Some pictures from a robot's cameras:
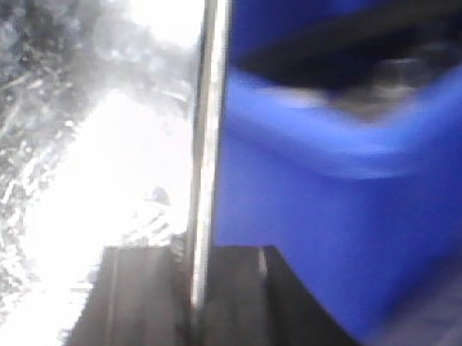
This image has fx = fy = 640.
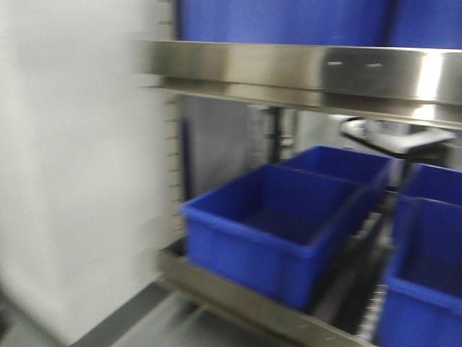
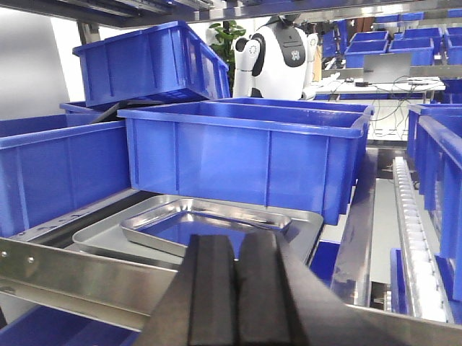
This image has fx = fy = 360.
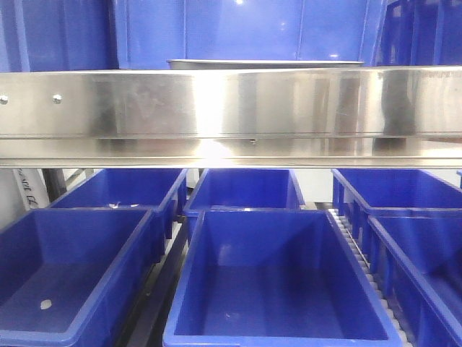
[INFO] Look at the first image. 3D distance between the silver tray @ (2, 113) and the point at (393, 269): 28.7 cm
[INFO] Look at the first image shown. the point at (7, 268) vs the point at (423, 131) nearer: The point at (7, 268)
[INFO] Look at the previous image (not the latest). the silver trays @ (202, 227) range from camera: 61.6 cm
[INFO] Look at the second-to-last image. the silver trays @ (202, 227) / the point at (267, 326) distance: 54.6 cm
